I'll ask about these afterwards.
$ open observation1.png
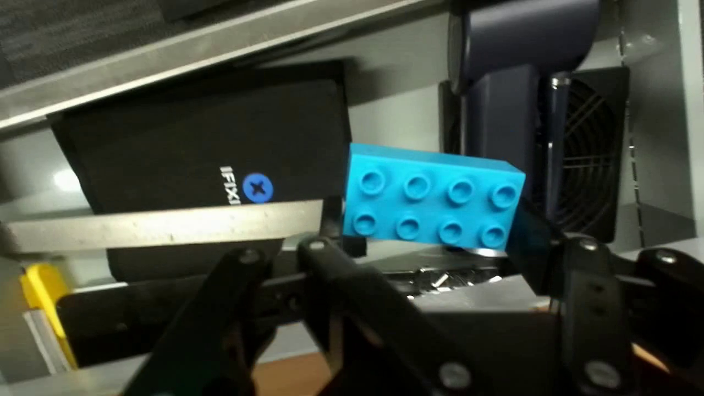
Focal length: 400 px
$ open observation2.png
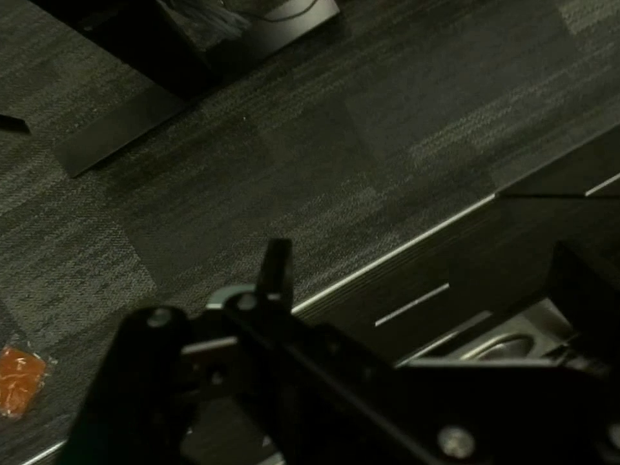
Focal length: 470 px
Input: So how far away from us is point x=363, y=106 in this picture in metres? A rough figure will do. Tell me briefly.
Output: Point x=363, y=106 sits about 1.03 metres away.
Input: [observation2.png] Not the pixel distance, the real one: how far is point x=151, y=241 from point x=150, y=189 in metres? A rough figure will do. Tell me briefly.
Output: They're about 0.12 metres apart.
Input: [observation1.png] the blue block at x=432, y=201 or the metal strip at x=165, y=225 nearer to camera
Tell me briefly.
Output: I'd say the blue block.
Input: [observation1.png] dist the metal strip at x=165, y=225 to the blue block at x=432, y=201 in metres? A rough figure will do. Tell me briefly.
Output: About 0.24 metres.
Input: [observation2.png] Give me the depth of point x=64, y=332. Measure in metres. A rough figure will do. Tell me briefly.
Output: I'd estimate 1.11 metres.
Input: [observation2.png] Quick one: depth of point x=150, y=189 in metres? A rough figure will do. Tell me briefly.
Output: It's about 1.07 metres away.
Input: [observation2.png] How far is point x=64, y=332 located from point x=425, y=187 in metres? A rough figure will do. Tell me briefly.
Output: It's about 0.88 metres.
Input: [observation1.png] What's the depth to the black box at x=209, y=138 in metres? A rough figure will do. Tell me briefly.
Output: The black box at x=209, y=138 sits about 0.30 metres away.
